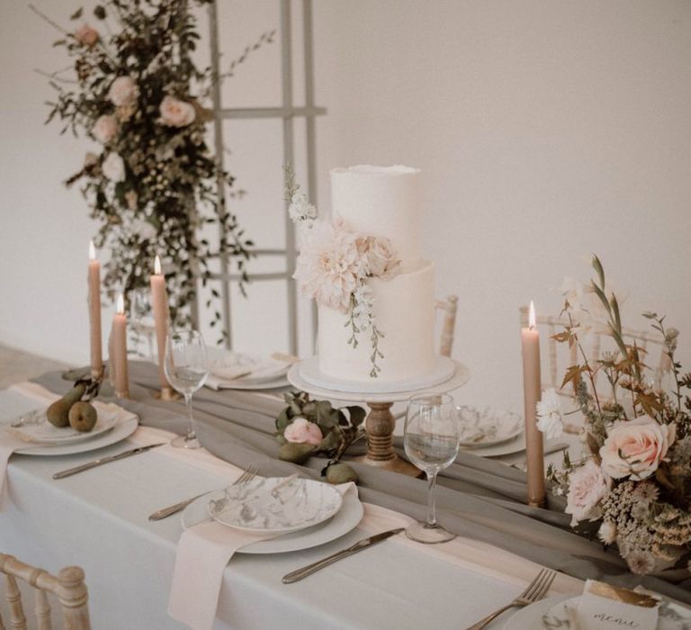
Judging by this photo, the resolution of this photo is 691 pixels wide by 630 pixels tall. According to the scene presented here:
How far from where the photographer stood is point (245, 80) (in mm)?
4266

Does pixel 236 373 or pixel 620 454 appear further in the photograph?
pixel 236 373

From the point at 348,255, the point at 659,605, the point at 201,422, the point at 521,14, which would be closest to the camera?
the point at 659,605

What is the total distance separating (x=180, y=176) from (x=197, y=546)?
220 cm

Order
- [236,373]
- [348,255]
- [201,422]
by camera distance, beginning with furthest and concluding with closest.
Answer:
[236,373] → [201,422] → [348,255]

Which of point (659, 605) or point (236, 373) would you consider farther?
point (236, 373)

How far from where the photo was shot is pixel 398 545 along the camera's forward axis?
4.56ft

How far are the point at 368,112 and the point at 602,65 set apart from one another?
1.10 m

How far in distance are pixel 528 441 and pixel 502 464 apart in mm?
187

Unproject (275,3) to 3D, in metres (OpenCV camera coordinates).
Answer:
(-0.31, -1.39, 4.06)

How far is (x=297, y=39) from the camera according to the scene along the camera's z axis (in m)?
4.00

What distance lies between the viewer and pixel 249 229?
4391 millimetres

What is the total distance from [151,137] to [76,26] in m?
2.05

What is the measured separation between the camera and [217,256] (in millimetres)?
3676

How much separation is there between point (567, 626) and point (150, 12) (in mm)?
4107

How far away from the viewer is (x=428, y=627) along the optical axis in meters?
1.16

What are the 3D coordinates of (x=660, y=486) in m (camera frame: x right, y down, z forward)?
(0.42, 0.23, 1.22)

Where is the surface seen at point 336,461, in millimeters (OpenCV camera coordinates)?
(-17, 267, 1662)

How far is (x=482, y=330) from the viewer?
3.61 m

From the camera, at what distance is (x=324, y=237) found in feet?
5.20

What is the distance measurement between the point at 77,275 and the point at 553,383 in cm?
356

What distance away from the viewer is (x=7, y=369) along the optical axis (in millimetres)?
5363

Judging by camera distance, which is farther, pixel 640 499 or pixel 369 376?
pixel 369 376
